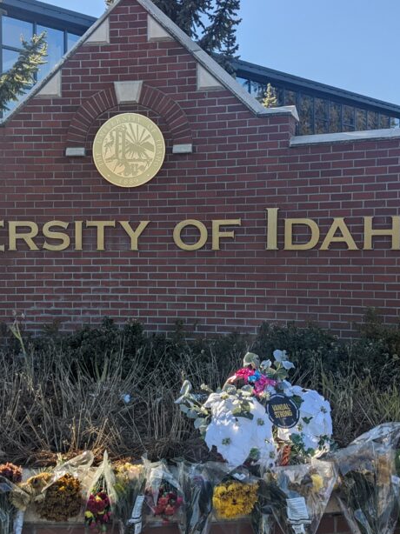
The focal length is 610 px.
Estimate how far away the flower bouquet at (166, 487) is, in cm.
313.9
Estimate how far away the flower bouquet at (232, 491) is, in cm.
309.0
